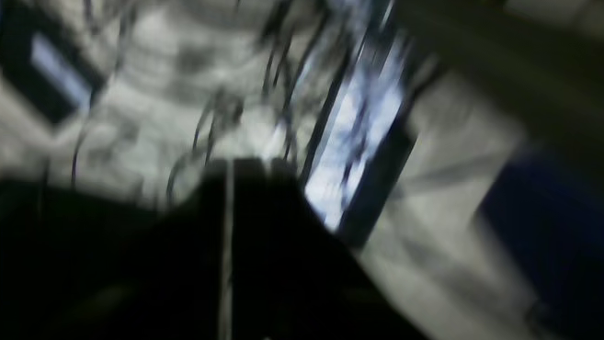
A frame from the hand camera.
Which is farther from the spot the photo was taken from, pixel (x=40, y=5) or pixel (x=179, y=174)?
Pixel (x=179, y=174) lies farther out.

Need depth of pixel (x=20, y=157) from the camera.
The depth is 664 mm.

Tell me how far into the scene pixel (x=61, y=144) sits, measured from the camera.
Maybe 661 mm.

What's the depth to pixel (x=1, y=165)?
Looks like 667 mm.

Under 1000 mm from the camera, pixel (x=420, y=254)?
yes

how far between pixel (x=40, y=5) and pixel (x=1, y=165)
roughly 235 mm

